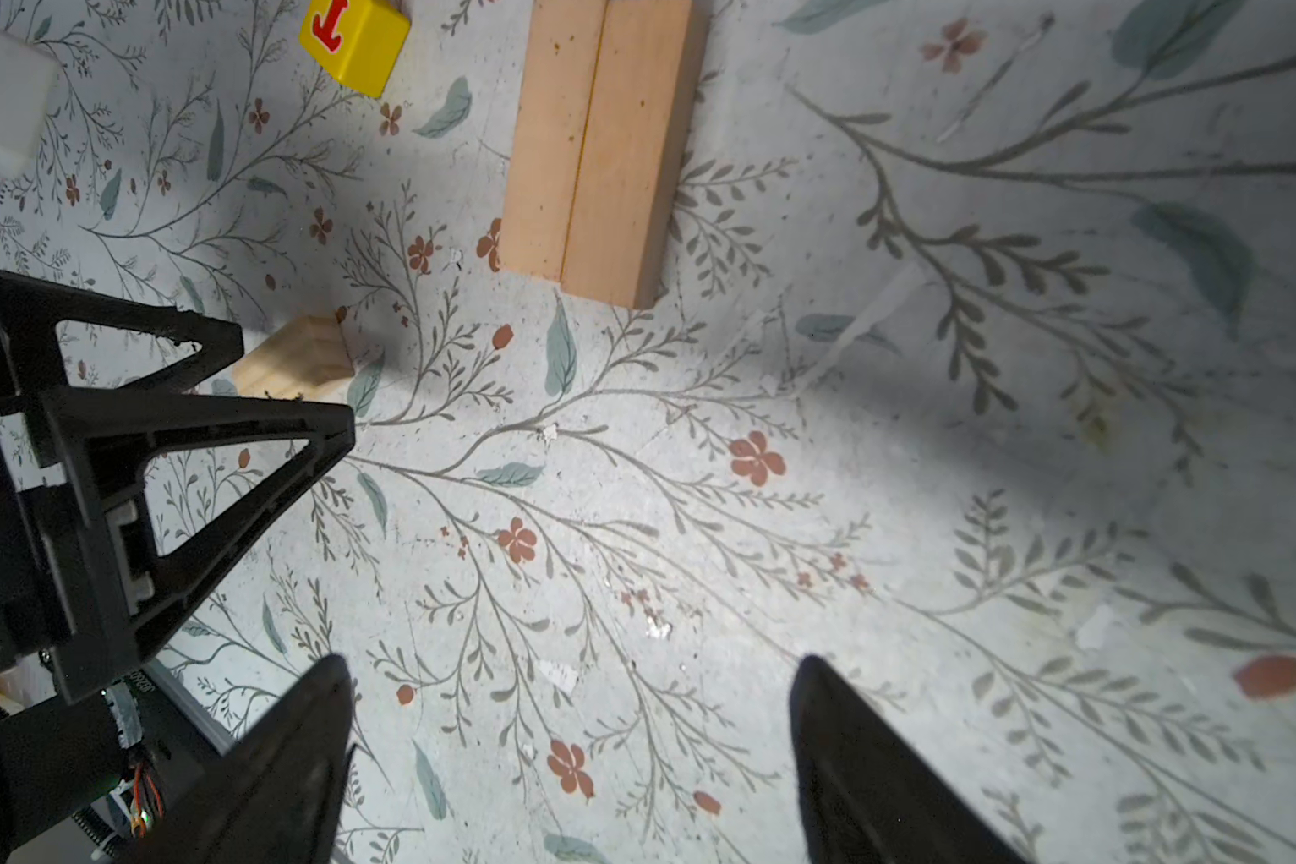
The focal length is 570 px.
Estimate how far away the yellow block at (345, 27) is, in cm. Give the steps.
Real span ≈ 3.4 cm
Edges: (308, 11), (400, 51)
Span in the image = √((400 - 308)² + (51 - 11)²) = 100 px
Depth = focal length · real span / span in the image = 570 · 3.4 / 100 = 19.4 cm
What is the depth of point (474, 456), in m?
0.21
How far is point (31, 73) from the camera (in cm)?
13.3
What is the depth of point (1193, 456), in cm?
11.3
